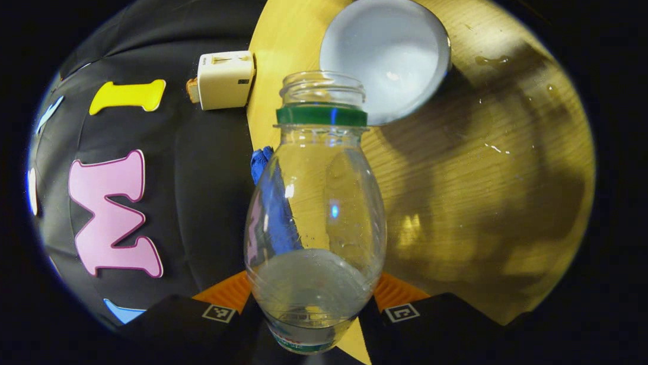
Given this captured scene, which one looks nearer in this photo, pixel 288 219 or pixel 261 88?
pixel 288 219

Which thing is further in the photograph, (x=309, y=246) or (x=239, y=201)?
(x=239, y=201)

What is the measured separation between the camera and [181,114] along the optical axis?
38.9 centimetres

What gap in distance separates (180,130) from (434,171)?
1.867 ft

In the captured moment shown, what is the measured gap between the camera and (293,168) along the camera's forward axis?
0.07 meters

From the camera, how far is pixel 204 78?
0.960 ft

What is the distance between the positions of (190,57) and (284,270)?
0.66 metres

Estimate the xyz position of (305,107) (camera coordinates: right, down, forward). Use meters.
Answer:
(-0.007, -0.032, 0.067)

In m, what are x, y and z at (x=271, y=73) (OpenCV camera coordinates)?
(-0.090, -0.223, 0.279)

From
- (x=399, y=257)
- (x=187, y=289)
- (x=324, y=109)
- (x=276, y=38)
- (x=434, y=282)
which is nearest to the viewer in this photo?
(x=324, y=109)

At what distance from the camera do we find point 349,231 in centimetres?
7.0

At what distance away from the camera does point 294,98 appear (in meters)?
0.07

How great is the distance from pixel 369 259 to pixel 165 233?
47.9 centimetres

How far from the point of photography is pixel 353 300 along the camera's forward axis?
72 mm

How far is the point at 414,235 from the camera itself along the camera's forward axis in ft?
0.45

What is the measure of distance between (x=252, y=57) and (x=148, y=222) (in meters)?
0.52

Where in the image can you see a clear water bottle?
[315,210]

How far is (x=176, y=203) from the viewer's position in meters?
0.36
